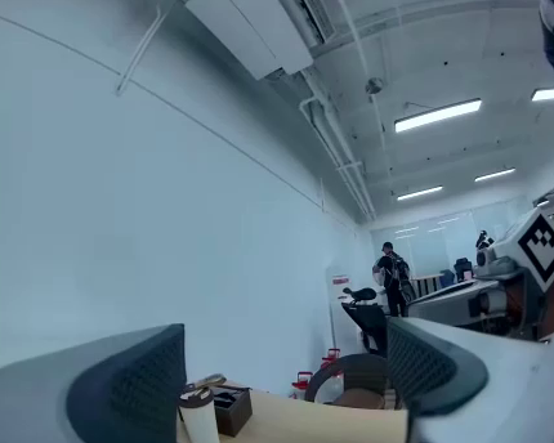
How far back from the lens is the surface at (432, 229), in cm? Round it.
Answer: Its depth is about 424cm.
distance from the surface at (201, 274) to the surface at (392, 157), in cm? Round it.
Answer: Best guess: 476cm.
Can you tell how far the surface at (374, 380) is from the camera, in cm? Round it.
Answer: Looks like 84cm.
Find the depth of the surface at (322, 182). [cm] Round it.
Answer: Roughly 322cm.
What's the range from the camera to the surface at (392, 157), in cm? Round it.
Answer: It's roughly 407cm from the lens.
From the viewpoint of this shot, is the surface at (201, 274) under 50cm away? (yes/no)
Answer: No.
